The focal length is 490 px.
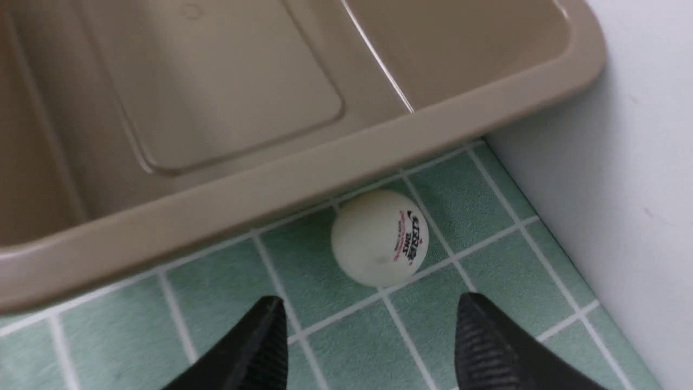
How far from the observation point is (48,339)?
0.175 meters

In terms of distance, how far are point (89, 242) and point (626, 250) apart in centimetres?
21.3

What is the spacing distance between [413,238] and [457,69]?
93 mm

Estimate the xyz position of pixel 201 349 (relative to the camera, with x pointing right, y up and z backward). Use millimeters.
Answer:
(-59, -55, -187)

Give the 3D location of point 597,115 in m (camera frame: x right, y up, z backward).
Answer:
(0.103, 0.038, -0.211)

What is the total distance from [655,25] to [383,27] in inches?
5.34

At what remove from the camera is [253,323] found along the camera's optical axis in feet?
0.325

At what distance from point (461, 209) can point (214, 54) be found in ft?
0.468

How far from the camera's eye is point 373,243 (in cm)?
18.9

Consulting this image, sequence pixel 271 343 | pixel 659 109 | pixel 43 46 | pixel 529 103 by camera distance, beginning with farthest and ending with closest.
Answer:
pixel 43 46 > pixel 659 109 > pixel 529 103 > pixel 271 343

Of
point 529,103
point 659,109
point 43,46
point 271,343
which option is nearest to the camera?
point 271,343

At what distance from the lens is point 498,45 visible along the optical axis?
213 mm

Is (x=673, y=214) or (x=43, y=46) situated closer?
(x=673, y=214)

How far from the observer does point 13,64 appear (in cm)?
20.4

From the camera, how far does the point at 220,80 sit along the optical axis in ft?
0.767

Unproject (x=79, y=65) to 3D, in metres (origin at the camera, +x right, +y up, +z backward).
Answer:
(-0.124, 0.062, -0.222)

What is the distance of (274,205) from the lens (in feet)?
0.393

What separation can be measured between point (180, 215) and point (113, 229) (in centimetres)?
1.4

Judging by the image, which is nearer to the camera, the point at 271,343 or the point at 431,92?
the point at 271,343

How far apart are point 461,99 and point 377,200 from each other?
6.3 centimetres

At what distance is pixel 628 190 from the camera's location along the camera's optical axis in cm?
21.0

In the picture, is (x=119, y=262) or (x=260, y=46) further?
(x=260, y=46)

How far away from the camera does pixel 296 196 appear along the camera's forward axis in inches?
4.82
